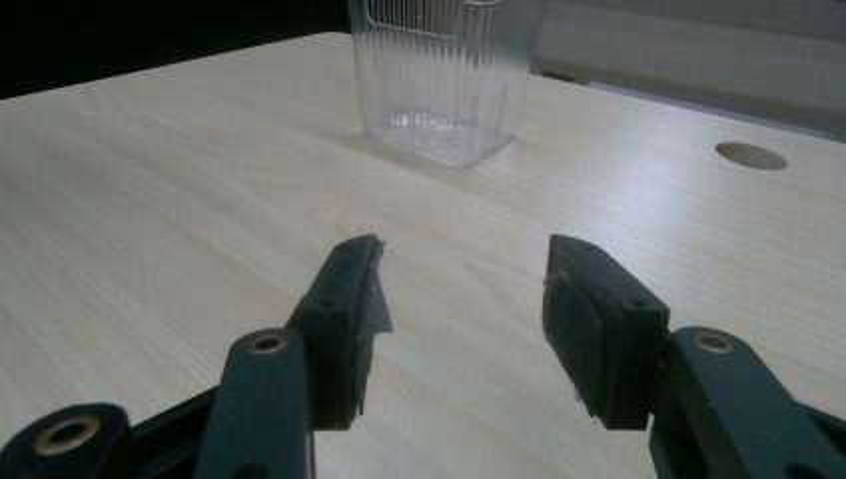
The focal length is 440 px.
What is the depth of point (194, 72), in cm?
45.3
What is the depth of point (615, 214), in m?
0.26
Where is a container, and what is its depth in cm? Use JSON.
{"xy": [445, 50], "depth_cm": 25.8}
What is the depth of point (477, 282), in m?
0.21
